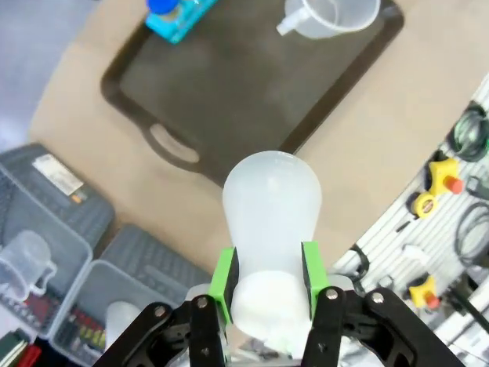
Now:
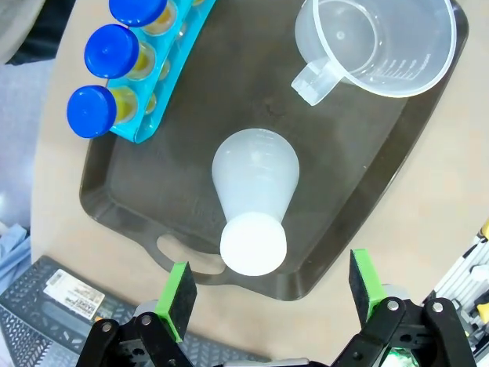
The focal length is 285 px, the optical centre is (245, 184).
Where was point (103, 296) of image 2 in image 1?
[81, 183]
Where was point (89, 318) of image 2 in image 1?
[67, 194]
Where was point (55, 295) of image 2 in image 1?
[41, 170]
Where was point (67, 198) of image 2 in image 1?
[82, 87]
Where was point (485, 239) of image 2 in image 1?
[417, 216]
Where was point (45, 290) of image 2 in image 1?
[33, 164]
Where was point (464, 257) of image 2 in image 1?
[397, 232]
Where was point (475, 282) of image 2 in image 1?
[408, 262]
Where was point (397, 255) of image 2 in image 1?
[335, 184]
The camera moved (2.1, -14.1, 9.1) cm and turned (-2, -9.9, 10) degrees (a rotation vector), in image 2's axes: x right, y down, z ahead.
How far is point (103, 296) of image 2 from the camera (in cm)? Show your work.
Match in image 1: (81, 183)
Lens distortion: too large to triangulate
Estimated depth ≈ 36.4 cm
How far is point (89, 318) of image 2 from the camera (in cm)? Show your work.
Match in image 1: (67, 194)
Lens distortion: too large to triangulate
Estimated depth ≈ 31.7 cm
